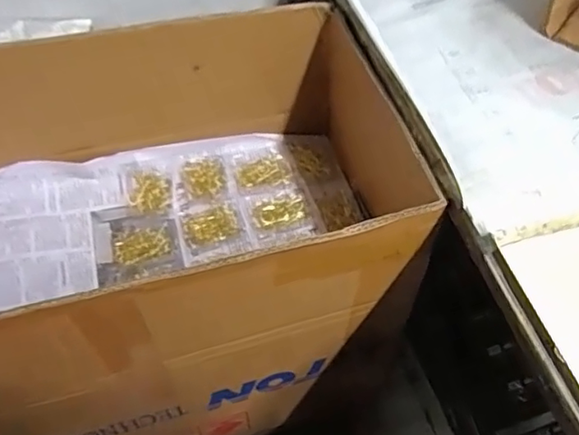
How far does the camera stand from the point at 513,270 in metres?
0.435

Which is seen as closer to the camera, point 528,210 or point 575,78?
point 528,210

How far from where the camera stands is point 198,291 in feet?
1.570

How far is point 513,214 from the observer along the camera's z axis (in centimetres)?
46.6

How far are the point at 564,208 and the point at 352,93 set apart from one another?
0.993 ft

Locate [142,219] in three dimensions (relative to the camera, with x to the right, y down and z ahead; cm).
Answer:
(-17.9, 0.4, 72.6)

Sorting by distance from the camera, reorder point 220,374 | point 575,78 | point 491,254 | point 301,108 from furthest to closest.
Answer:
1. point 301,108
2. point 220,374
3. point 575,78
4. point 491,254

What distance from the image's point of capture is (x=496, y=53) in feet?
1.940

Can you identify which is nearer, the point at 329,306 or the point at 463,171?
the point at 463,171

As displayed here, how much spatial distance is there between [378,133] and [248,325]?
28.5cm

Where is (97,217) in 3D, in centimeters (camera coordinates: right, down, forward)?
(-23.7, 0.2, 74.0)

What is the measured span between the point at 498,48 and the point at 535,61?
0.136ft

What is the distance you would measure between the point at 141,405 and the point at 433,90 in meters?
0.453

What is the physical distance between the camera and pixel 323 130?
816 millimetres

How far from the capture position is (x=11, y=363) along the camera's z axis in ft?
1.579

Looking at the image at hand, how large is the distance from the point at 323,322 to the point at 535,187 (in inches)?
9.99

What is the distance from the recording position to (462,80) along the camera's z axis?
0.565 meters

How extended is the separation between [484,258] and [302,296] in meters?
0.177

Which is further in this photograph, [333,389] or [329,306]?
[333,389]

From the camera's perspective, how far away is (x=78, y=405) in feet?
1.912

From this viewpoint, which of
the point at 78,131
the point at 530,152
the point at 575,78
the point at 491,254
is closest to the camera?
the point at 491,254

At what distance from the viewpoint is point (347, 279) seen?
54.2 centimetres

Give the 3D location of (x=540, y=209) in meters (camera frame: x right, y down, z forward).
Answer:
(0.213, -0.007, 0.469)
